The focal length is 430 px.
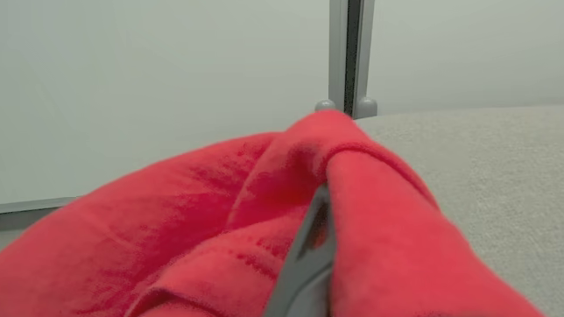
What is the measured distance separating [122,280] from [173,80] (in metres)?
0.662

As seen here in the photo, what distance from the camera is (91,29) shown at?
69.0 centimetres

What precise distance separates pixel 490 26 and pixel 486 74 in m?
0.097

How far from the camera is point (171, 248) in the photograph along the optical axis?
0.117 meters

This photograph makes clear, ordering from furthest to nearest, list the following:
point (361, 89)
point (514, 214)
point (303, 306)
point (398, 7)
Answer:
point (361, 89), point (398, 7), point (514, 214), point (303, 306)

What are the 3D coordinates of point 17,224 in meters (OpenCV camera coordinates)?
(-0.520, 0.132, 0.921)

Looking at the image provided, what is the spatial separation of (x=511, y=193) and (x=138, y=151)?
0.652 meters

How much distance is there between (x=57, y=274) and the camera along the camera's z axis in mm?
120

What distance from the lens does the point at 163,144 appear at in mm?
812

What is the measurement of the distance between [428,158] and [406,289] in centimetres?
37.9

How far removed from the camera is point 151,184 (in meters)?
0.120

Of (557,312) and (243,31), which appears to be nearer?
(557,312)

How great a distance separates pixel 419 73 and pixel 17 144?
709 mm

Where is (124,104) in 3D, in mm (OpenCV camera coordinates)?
(-259, -89, 765)

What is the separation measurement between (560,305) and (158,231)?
0.274 m

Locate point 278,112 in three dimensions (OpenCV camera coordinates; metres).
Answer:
(-0.005, -0.084, 0.798)

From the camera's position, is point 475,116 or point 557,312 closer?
point 557,312

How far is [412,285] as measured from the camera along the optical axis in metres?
0.064

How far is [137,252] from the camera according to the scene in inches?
4.61

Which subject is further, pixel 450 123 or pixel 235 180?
pixel 450 123

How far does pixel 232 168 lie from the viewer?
0.112m

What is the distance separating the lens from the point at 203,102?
773 millimetres

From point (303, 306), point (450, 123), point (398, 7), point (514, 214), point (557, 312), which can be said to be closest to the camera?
point (303, 306)
